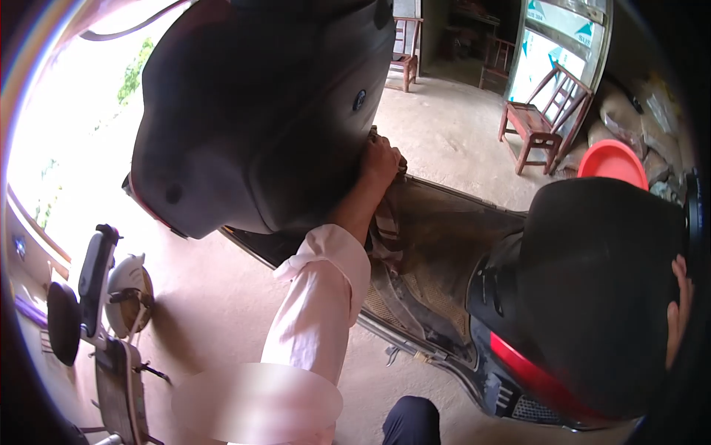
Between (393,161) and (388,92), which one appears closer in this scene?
(393,161)

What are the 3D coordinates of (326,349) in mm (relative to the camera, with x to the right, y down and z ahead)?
(-26, 118, 192)

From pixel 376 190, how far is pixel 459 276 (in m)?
0.306

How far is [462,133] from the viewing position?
1281 millimetres

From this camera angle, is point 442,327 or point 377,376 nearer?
point 442,327

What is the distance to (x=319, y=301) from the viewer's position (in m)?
0.223

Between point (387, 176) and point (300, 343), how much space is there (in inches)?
12.86

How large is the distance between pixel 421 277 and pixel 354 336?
14.20 inches

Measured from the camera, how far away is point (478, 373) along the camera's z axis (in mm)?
377

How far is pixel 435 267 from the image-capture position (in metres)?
0.531

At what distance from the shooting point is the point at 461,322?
44.8 cm

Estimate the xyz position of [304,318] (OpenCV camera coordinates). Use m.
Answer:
(-0.049, 0.093, 0.208)

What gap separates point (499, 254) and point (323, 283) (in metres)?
0.399

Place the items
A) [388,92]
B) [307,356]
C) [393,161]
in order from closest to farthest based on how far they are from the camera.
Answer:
1. [307,356]
2. [393,161]
3. [388,92]

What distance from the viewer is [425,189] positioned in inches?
25.12

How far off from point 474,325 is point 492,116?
1.662 metres

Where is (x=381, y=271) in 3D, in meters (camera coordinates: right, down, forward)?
(0.071, 0.119, 0.566)

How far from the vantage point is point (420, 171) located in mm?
1123

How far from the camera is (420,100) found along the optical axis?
1538 mm

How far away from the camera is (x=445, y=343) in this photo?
0.438m

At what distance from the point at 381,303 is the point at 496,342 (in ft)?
0.946

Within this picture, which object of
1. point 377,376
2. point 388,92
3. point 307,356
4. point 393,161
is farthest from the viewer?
point 388,92
